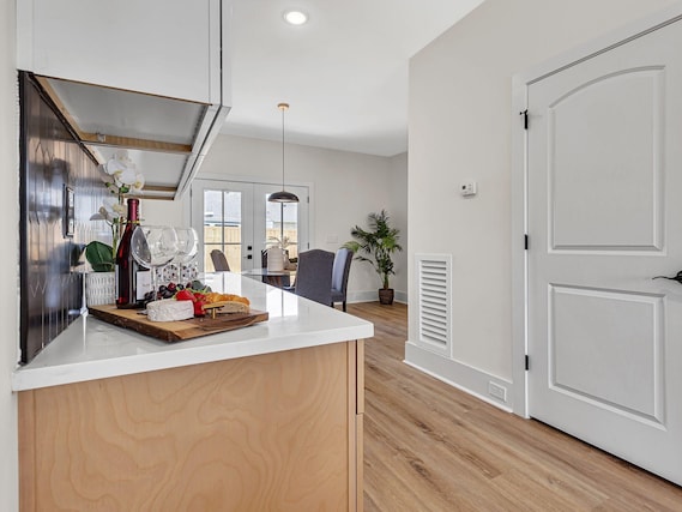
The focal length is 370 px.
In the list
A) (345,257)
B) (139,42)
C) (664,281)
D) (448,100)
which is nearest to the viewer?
(139,42)

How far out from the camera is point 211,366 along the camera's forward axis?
77cm

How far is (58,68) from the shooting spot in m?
0.72

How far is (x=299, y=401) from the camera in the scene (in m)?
0.86

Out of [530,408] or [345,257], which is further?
[345,257]

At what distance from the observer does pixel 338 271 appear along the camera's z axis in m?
4.51

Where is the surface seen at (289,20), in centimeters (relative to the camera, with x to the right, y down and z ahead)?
(-37, -169, 267)

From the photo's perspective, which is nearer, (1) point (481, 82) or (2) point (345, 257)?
(1) point (481, 82)

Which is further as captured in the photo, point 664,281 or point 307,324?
point 664,281

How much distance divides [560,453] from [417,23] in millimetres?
2840

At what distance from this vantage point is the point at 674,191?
4.84ft

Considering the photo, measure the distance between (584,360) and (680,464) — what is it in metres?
0.51

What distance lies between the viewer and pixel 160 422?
0.73m

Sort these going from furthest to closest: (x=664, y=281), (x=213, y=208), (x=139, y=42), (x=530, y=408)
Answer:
(x=213, y=208) → (x=530, y=408) → (x=664, y=281) → (x=139, y=42)

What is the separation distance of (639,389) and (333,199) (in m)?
5.14

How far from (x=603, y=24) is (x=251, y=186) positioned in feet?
15.4

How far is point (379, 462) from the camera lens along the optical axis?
171 centimetres

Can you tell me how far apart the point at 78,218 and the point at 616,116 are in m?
2.18

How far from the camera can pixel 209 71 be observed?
0.86m

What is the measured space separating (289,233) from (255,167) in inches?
43.9

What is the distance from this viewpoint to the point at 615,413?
1.68 m

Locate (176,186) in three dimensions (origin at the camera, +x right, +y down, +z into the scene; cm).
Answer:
(-109, -46, 251)

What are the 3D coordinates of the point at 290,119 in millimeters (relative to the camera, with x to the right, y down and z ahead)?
(-640, -1755, 4764)
